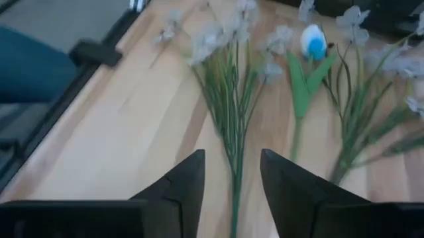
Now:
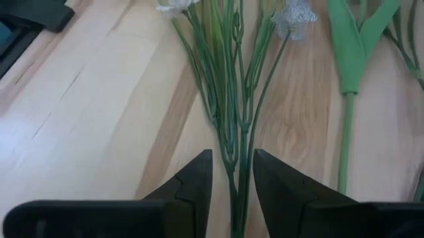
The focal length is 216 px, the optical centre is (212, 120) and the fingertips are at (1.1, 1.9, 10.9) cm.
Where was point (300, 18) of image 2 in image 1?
[272, 71]
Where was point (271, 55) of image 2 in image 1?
[255, 92]
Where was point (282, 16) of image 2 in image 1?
[261, 69]
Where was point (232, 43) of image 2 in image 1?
[230, 84]
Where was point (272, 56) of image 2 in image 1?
[255, 93]
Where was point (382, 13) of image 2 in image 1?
[320, 70]
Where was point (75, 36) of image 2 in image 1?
[124, 70]
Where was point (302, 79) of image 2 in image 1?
[272, 108]
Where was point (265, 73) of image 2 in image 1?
[251, 104]
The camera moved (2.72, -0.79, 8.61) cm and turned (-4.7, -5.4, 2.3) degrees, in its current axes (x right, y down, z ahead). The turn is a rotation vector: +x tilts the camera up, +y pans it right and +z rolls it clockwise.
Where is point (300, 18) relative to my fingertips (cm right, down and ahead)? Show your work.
In image 1: (272, 71)
Lens distortion: small
Without the rotation = (272, 71) rotated by (4.7, 5.4, -2.3) degrees = (294, 47)
Shift in y = 47 - 18 = 29 px
Pixels from centre = 47 - 120 = -73 px
Depth = (focal length * move down - pixels from centre * move ahead) / shift = (216 * (-0.79) - (-73) * 8.61) / 29 = (-170.64 - (-628.53)) / 29 = 457.89 / 29 = 15.8 cm
Right of the camera = (x - centre x) * depth / focal length = (300 - 212) * 15.8 / 216 = 6.4 cm
Down from the camera = (y - centre y) * depth / focal length = (18 - 120) * 15.8 / 216 = -7.5 cm
From the fingertips = (right, down, depth) - fingertips = (6.4, -7.5, 15.8) - (1.1, 1.9, 10.9) = (5.3, -9.4, 4.9) cm
Between the fingers? no
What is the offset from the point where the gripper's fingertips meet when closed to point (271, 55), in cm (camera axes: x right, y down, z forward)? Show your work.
In image 1: (255, 92)
Lens distortion: small
Without the rotation = (255, 92) rotated by (4.7, 5.4, -2.3) degrees = (276, 71)
Shift in y = 71 - 55 = 16 px
Pixels from centre = 71 - 120 = -49 px
Depth = (focal length * move down - pixels from centre * move ahead) / shift = (216 * (-0.79) - (-49) * 8.61) / 16 = (-170.64 - (-421.89)) / 16 = 251.25 / 16 = 15.7 cm
Right of the camera = (x - centre x) * depth / focal length = (271 - 212) * 15.7 / 216 = 4.3 cm
Down from the camera = (y - centre y) * depth / focal length = (55 - 120) * 15.7 / 216 = -4.7 cm
From the fingertips = (right, down, depth) - fingertips = (4.3, -4.7, 15.7) - (1.1, 1.9, 10.9) = (3.2, -6.6, 4.8) cm
Between the fingers? no
